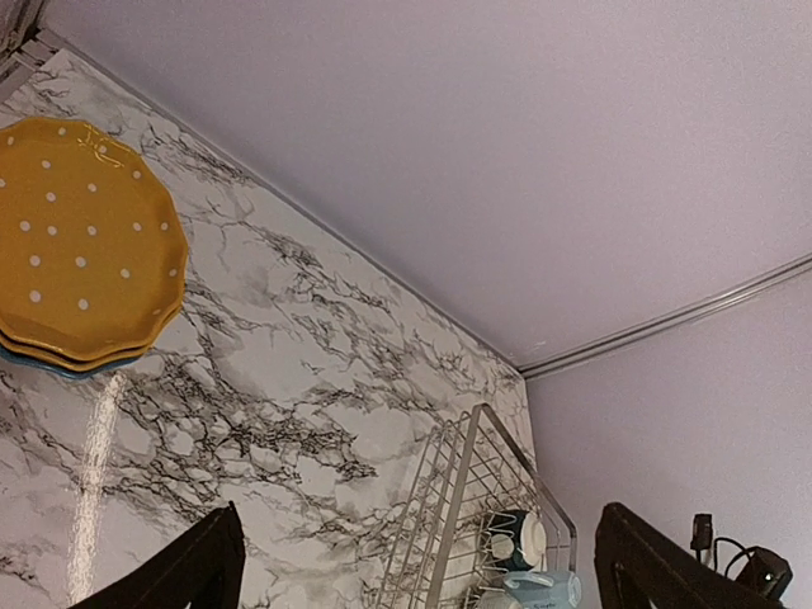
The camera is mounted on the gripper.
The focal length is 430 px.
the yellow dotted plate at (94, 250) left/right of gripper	left
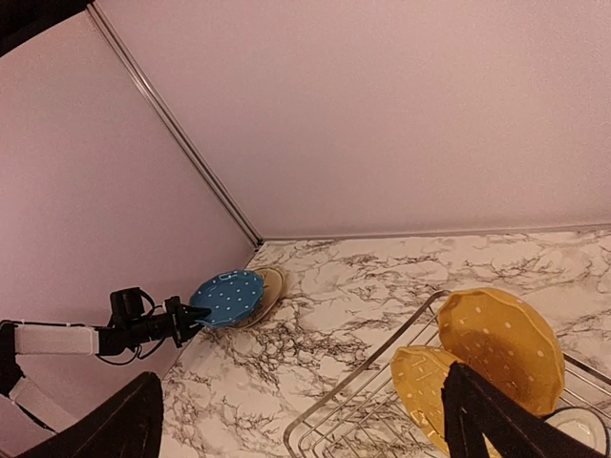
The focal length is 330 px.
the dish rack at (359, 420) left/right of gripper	right
